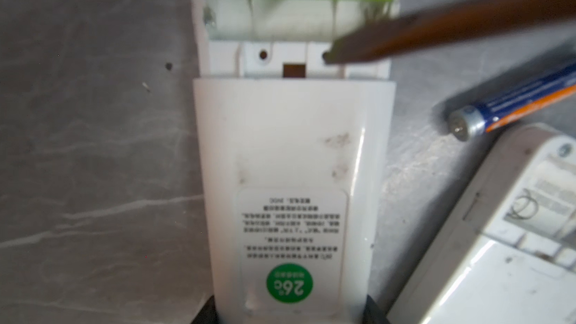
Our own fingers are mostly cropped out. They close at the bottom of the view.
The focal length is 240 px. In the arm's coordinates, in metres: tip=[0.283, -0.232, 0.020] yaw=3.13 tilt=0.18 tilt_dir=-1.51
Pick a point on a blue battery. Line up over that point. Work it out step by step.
Blue battery: pixel (497, 110)
Going straight down, the gripper lands at: (288, 310)
Offset right in the image ≈ 0.063 m
Offset up in the image ≈ 0.073 m
Image right, in the arm's axes = (cos(yaw), sin(yaw)) = (cos(3.13), sin(3.13)) = (-1.000, 0.012)
Image up, in the arm's axes = (-sin(yaw), cos(yaw)) = (-0.012, -1.000)
Move = offset right × image right + offset up × image up = 0.063 × (-1.000, 0.012) + 0.073 × (-0.012, -1.000) = (-0.064, -0.072) m
Goal = tip + move = (0.283, -0.232) + (-0.064, -0.072) = (0.219, -0.304) m
Distance to move = √((-0.064)² + (-0.072)²) = 0.096 m
Lined up already (within 0.02 m)? 0.096 ≥ 0.02, so no
